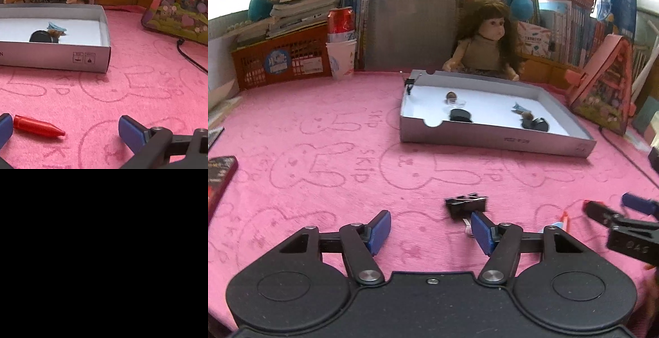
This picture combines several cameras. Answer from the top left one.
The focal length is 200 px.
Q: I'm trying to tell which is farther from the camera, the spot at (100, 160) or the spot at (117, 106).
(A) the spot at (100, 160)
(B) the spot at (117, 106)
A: (B) the spot at (117, 106)
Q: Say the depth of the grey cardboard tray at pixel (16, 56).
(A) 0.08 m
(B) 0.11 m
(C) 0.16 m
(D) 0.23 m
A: (D) 0.23 m
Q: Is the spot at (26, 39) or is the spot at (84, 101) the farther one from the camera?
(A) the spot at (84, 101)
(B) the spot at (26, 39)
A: (B) the spot at (26, 39)
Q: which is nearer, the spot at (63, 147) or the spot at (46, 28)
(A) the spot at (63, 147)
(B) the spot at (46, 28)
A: (A) the spot at (63, 147)
